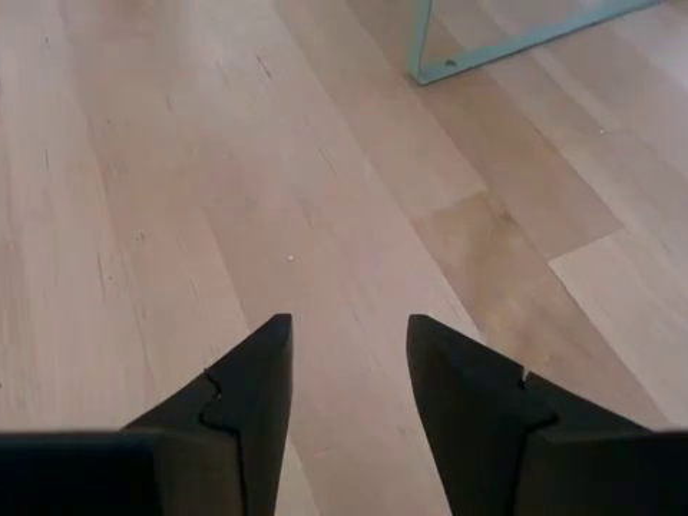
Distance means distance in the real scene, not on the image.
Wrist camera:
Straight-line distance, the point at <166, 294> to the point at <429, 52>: 22.0 cm.
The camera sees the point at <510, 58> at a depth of 29.9 cm.
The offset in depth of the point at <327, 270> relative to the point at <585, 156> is -3.5 cm.
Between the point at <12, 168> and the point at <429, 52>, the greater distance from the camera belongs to the point at <429, 52>.
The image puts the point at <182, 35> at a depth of 30.9 cm.
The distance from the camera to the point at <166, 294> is 21.8 cm.
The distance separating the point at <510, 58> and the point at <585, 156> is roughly 8.4 cm.
